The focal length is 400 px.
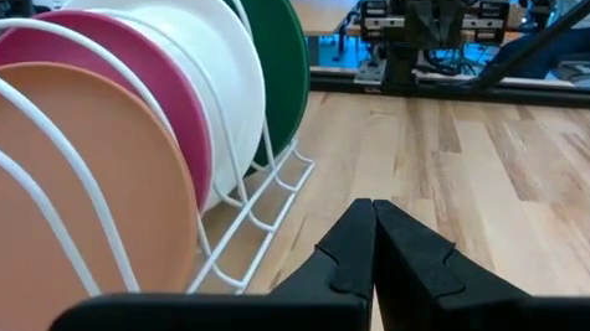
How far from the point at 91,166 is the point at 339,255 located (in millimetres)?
222

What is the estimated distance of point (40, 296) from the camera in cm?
25.8

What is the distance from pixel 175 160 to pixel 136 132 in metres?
0.031

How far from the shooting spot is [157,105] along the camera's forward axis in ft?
0.851

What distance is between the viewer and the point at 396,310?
7.8cm

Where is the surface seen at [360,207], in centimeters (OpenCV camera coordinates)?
(1.6, 1.0, 9.6)

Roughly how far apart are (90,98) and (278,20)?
20.6cm

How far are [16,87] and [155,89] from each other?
3.05 inches

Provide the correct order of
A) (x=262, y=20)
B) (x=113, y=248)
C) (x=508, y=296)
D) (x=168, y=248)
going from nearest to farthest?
(x=508, y=296), (x=113, y=248), (x=168, y=248), (x=262, y=20)

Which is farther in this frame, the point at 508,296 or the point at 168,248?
the point at 168,248

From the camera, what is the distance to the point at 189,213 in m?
0.245

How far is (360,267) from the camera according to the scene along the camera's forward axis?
67mm

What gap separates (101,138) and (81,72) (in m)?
0.040

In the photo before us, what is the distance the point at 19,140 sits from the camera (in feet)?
0.839

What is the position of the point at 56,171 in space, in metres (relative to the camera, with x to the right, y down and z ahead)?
(-0.141, 0.003, 0.253)

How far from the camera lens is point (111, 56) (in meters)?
0.253

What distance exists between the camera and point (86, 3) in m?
0.357

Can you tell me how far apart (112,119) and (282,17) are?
0.208 meters

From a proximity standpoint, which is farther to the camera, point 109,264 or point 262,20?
point 262,20

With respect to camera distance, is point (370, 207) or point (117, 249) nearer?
point (370, 207)

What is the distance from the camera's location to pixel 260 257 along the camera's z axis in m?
0.314

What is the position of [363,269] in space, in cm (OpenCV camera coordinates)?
(1.2, 1.7, 6.7)

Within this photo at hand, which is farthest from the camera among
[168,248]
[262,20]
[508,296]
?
[262,20]
